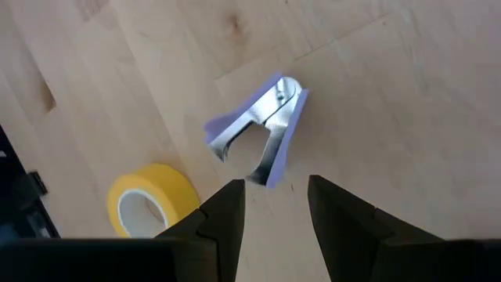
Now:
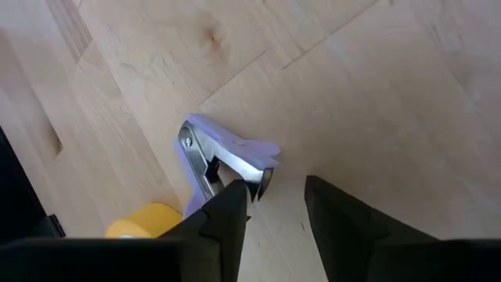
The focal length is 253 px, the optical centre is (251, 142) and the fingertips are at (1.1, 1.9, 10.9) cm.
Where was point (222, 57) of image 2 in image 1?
[242, 42]
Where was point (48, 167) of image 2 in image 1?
[34, 122]
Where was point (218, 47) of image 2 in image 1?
[239, 32]
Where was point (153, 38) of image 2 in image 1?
[175, 14]
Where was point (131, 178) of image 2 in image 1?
[134, 140]
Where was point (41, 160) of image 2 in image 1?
[25, 116]
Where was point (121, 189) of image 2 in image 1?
[121, 150]
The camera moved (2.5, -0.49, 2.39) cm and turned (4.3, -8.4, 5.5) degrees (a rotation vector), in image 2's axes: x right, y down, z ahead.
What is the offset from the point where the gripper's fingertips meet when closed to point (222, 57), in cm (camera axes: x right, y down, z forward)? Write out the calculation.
Same point in image 1: (242, 42)
Lens distortion: small
Without the rotation = (242, 42) rotated by (-4.3, 8.4, -5.5) degrees = (270, 63)
Shift in x = 270 - 222 = 48 px
Pixels from centre = 270 - 251 = 19 px
Depth = (focal length * move right - pixels from centre * move ahead) / shift = (253 * 2.5 - 19 * 2.39) / 48 = (632.5 - 45.41) / 48 = 587.09 / 48 = 12.2 cm
Right of the camera = (x - centre x) * depth / focal length = (222 - 251) * 12.2 / 253 = -1.4 cm
Down from the camera = (y - centre y) * depth / focal length = (57 - 142) * 12.2 / 253 = -4.1 cm
Offset = (right, down, depth) - fingertips = (-1.4, -4.1, 12.2) - (1.1, 1.9, 10.9) = (-2.5, -6.0, 1.3) cm
Between the fingers? no
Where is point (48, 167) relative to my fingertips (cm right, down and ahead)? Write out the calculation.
Same point in image 1: (34, 122)
Lens distortion: small
Without the rotation = (34, 122) rotated by (-4.3, 8.4, -5.5) degrees = (92, 159)
Shift in x = 92 - 48 = 44 px
Pixels from centre = 92 - 251 = -159 px
Depth = (focal length * move right - pixels from centre * move ahead) / shift = (253 * 2.5 - (-159) * 2.39) / 44 = (632.5 - (-380.01)) / 44 = 1012.51 / 44 = 23.0 cm
Right of the camera ~ -18.7 cm
Down from the camera ~ 2.3 cm
Offset = (right, down, depth) - fingertips = (-18.7, 2.3, 23.0) - (1.1, 1.9, 10.9) = (-19.8, 0.4, 12.1) cm
Between the fingers? no
